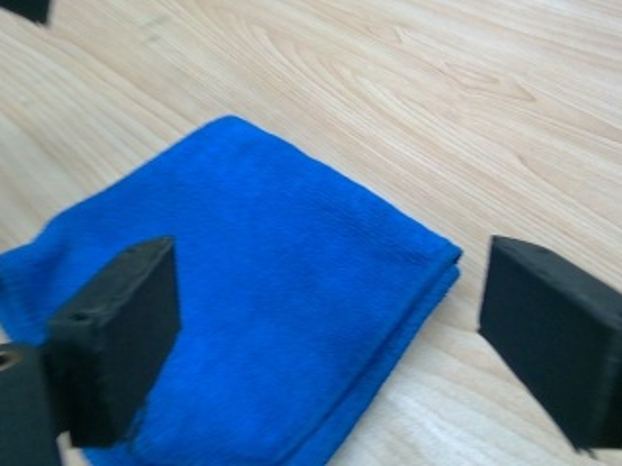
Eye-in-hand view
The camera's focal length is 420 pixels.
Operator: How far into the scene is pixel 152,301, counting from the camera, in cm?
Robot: It's 7.8 centimetres away.
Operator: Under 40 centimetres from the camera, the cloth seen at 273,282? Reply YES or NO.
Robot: YES.
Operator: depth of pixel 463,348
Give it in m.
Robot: I'd say 0.174 metres.
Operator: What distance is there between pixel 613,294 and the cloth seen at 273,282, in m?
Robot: Roughly 0.124 metres in a straight line.
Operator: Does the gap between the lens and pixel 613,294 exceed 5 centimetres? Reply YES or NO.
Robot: YES.
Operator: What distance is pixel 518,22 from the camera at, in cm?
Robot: It's about 31.0 centimetres away.
